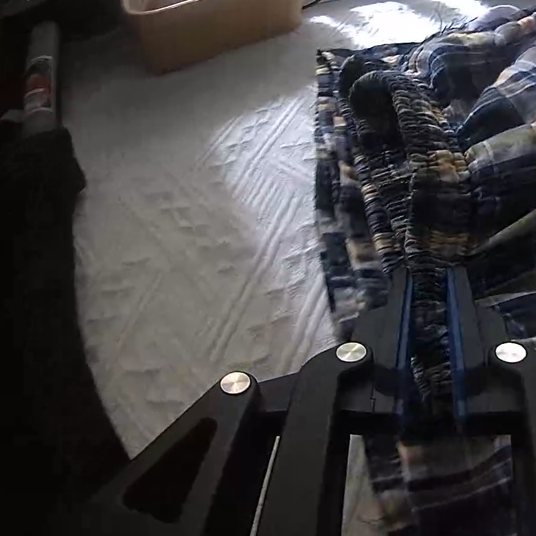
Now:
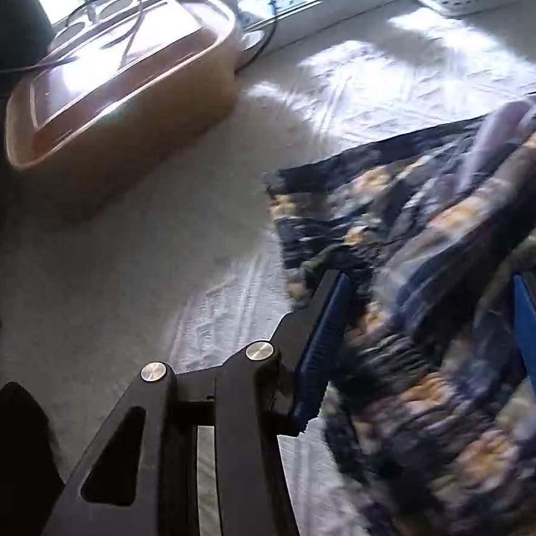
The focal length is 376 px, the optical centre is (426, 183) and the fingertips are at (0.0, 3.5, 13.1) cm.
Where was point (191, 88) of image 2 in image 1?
[272, 0]
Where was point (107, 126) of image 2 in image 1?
[207, 6]
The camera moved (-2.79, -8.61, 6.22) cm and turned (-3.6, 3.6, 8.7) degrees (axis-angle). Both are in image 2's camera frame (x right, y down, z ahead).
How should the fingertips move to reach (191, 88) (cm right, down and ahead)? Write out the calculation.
Same point in image 1: (272, 0)
Lens distortion: too large to triangulate
Estimated depth ≈ 17.2 cm
Right of the camera ≈ -12.9 cm
Down from the camera ≈ -5.2 cm
Offset = (right, down, depth) - fingertips = (-12.9, -5.2, 17.2) - (0.0, 3.5, 13.1) = (-12.9, -8.7, 4.1) cm
Between the fingers? no
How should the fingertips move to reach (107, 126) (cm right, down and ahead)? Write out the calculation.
Same point in image 1: (207, 6)
Lens distortion: too large to triangulate
Estimated depth ≈ 13.5 cm
Right of the camera ≈ -15.9 cm
Down from the camera ≈ -2.8 cm
Offset = (right, down, depth) - fingertips = (-15.9, -2.8, 13.5) - (0.0, 3.5, 13.1) = (-15.9, -6.3, 0.4) cm
Between the fingers? no
